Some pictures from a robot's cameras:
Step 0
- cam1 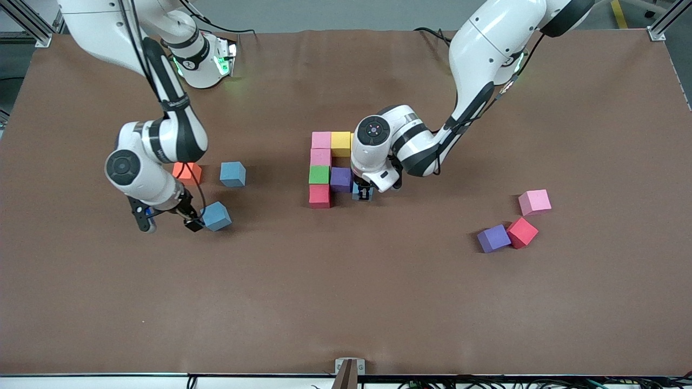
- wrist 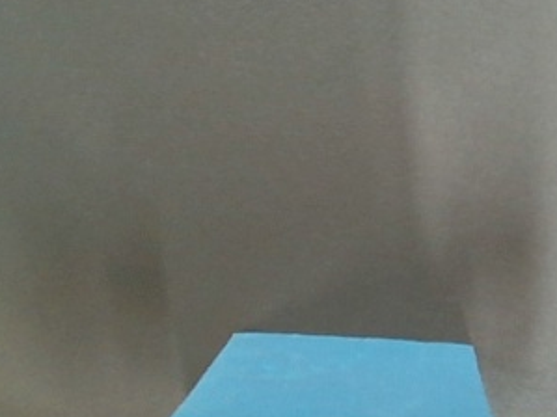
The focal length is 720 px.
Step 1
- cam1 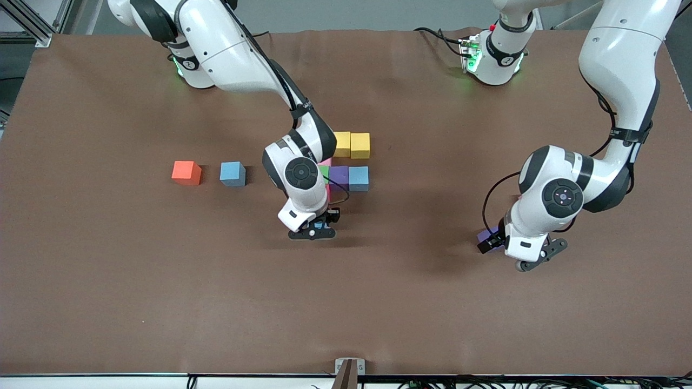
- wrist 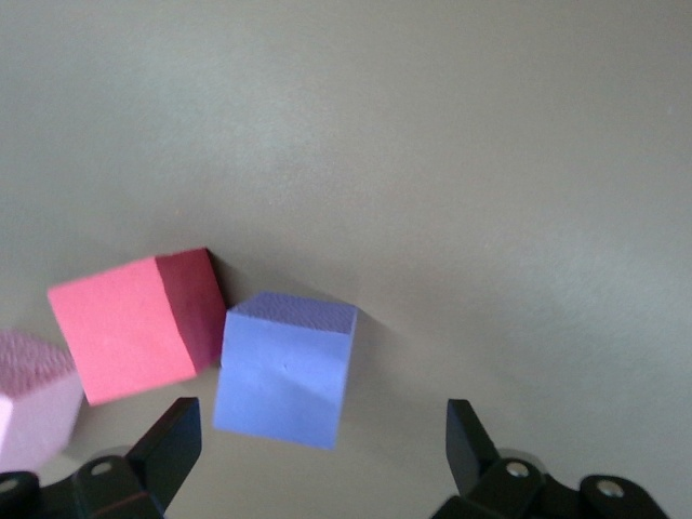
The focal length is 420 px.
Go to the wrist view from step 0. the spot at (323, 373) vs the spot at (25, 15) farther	the spot at (25, 15)
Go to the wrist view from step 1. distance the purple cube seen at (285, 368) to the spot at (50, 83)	221 mm
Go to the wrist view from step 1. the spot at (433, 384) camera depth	256 mm
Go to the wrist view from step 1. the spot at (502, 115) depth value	233 mm
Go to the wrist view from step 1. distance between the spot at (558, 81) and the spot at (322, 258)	165 mm
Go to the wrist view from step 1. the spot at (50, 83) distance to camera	248 mm
